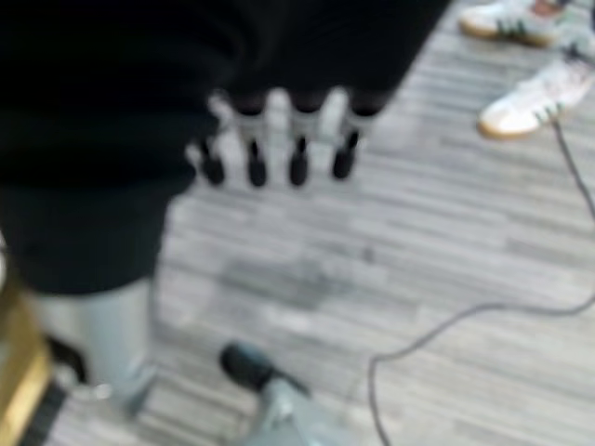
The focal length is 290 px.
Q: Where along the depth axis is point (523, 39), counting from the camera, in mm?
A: 888 millimetres.
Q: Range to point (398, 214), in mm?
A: 708 millimetres.
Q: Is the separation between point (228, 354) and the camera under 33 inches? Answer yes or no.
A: Yes.
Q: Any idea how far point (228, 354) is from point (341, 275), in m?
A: 0.293 metres.
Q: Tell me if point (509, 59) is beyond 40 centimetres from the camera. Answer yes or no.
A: Yes.
